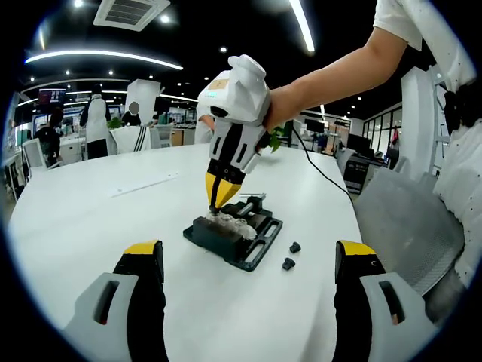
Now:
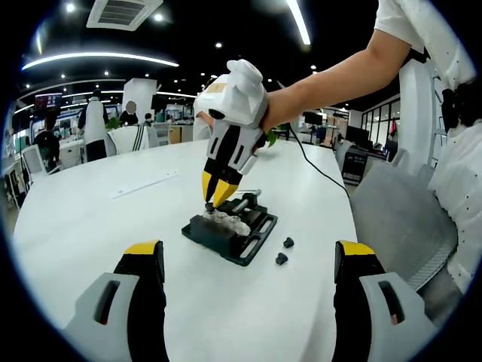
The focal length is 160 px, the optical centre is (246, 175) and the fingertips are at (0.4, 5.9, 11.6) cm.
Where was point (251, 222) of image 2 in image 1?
[256, 225]
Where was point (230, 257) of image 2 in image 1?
[234, 262]
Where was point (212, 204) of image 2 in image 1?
[215, 206]
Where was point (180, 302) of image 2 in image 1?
[180, 302]
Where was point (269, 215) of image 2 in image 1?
[274, 219]
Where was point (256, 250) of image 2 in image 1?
[262, 254]
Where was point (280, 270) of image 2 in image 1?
[286, 276]
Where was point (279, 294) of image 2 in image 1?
[285, 300]
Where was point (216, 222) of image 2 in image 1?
[220, 225]
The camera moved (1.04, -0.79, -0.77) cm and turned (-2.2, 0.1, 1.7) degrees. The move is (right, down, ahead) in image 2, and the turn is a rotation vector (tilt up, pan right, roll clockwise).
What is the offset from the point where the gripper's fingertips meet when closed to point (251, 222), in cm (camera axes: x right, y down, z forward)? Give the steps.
In image 1: (256, 225)
Lens distortion: small
Corrected for the turn = (256, 225) rotated by (2.2, -0.1, -1.7) degrees = (257, 218)
Disparity in x = 257 - 251 = 6 px, too small to triangulate
Estimated depth ~ 28.7 cm
Right of the camera ~ 0.9 cm
Down from the camera ~ 8.7 cm
Offset = (right, down, depth) - fingertips = (0.9, 8.7, 28.7) - (0.4, 5.9, 11.6) = (0.5, 2.8, 17.1) cm
Between the fingers? no
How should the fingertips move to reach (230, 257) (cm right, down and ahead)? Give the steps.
In image 1: (234, 262)
Lens distortion: too large to triangulate
Estimated depth ~ 21.9 cm
Right of the camera ~ -2.5 cm
Down from the camera ~ 12.5 cm
Offset = (right, down, depth) - fingertips = (-2.5, 12.5, 21.9) - (0.4, 5.9, 11.6) = (-2.9, 6.6, 10.3) cm
Between the fingers? no
